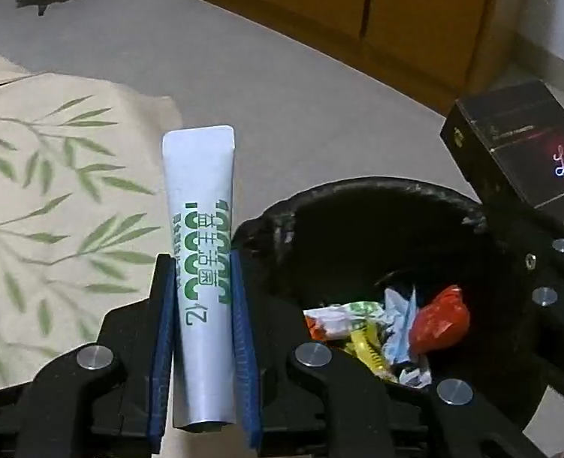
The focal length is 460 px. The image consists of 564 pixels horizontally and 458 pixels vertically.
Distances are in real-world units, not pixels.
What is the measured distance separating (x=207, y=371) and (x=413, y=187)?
29.8 cm

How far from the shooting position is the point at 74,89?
0.823 ft

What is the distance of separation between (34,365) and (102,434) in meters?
0.10

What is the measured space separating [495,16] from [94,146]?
3.553ft

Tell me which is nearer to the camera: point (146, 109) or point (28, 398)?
point (28, 398)

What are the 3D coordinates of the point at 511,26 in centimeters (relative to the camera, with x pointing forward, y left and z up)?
(116.2, -71.5, 55.9)

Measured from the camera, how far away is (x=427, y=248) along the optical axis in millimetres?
391

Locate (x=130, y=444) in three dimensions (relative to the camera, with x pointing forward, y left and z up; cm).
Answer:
(6.7, 2.3, -3.6)

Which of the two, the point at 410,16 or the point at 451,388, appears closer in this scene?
the point at 451,388

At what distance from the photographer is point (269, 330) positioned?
0.305 ft

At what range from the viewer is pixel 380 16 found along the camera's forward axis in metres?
1.14

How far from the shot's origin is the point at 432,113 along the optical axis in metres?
1.23

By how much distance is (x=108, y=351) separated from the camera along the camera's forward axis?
0.08 meters

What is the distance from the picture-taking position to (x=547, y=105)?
17.1cm

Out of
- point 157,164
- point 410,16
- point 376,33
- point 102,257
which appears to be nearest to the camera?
point 102,257

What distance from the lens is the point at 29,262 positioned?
17.4cm

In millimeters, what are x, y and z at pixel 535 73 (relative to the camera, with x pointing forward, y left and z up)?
(1412, -934, 504)

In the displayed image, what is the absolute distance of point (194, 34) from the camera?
4.697 ft

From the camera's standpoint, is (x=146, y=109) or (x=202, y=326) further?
(x=146, y=109)

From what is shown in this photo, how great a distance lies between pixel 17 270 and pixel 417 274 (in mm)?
340

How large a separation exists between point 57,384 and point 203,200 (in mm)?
71

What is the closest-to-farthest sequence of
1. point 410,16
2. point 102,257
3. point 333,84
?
point 102,257
point 410,16
point 333,84

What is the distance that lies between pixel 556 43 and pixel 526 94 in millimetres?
1525
